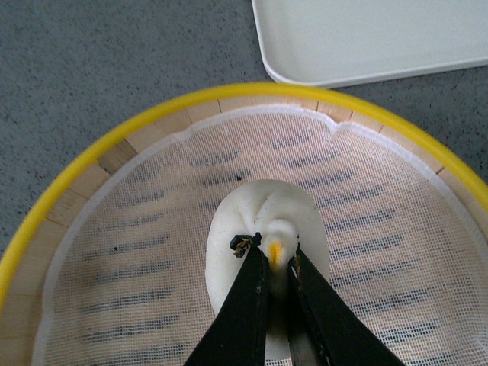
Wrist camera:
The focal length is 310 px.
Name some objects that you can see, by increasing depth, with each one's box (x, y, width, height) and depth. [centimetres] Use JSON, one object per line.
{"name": "round bamboo steamer basket", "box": [0, 83, 488, 281], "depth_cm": 13.3}
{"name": "white steamer cloth", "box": [33, 105, 455, 261], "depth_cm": 15.7}
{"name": "white plastic tray", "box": [252, 0, 236, 87], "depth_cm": 24.6}

